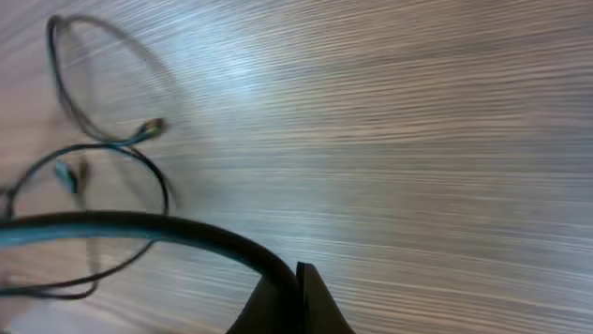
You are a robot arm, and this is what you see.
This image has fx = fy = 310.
The camera is separated from point column 376, row 171 by 8.7 inches.
Between point column 136, row 299 and point column 383, row 111, the one that comes first in depth is point column 383, row 111.
The camera's distance to point column 535, row 303 comes out to 8.2 inches.
The Euclidean distance from point column 383, row 111 to point column 136, row 299 measures 16.5 inches.
Of point column 488, row 51 and point column 255, row 165, the one nearer the lens is point column 488, row 51.
The range from the camera to point column 379, row 82 is 7.8 inches.
distance from point column 488, row 51 to point column 255, row 165 is roughly 7.1 inches
